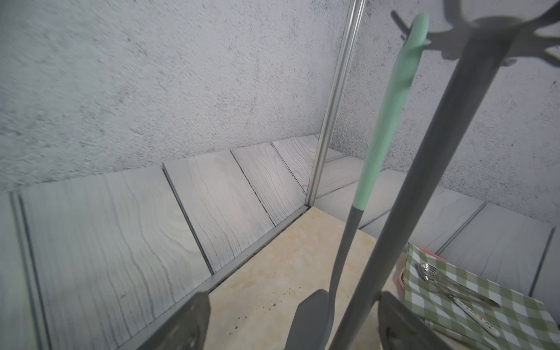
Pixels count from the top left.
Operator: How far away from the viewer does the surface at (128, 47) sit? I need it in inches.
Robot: 8.0 in
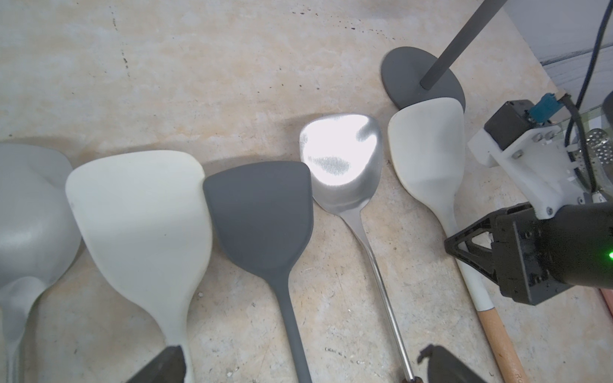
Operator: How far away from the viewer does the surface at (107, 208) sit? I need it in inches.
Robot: 6.6 in
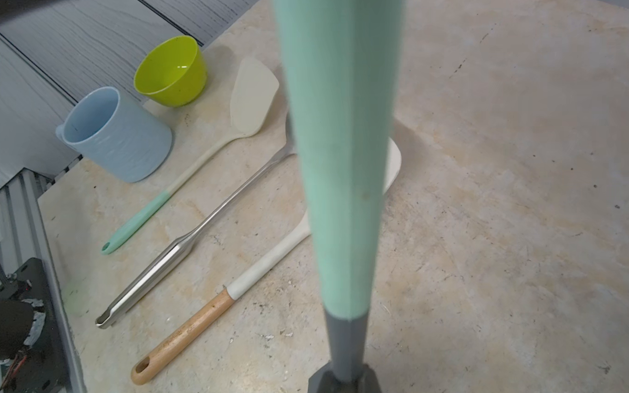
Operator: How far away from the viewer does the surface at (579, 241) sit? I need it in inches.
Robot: 9.2 in
